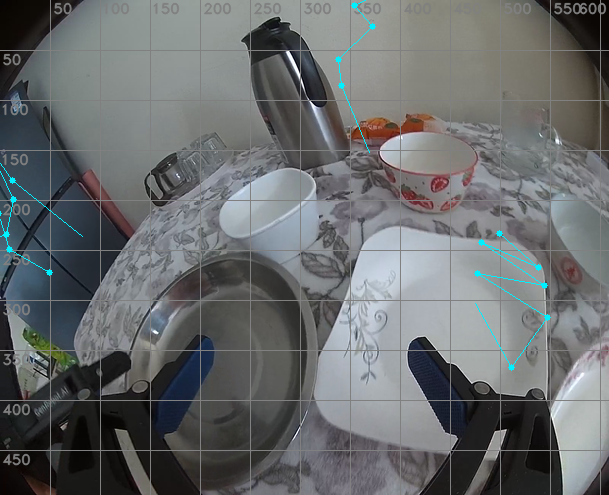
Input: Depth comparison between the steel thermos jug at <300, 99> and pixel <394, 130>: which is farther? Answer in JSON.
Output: {"answer": "pixel <394, 130>"}
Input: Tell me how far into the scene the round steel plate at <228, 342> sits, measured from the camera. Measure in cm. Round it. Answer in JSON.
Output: {"answer_cm": 21}
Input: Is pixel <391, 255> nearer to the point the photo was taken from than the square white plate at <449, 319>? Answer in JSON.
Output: {"answer": false}
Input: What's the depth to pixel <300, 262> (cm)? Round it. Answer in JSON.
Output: {"answer_cm": 25}
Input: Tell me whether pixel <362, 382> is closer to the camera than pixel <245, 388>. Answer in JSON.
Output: {"answer": true}
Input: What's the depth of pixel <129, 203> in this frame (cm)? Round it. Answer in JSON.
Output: {"answer_cm": 102}
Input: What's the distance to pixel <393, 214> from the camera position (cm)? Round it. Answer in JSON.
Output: {"answer_cm": 25}
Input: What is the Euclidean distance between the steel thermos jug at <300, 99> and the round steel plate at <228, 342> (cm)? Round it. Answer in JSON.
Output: {"answer_cm": 34}
